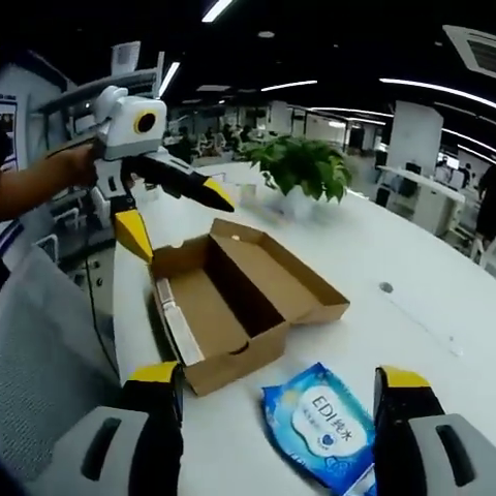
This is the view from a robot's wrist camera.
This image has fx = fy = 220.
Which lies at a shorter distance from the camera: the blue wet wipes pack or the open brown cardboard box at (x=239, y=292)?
The blue wet wipes pack.
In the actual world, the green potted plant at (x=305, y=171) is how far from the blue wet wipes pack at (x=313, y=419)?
0.660 meters.
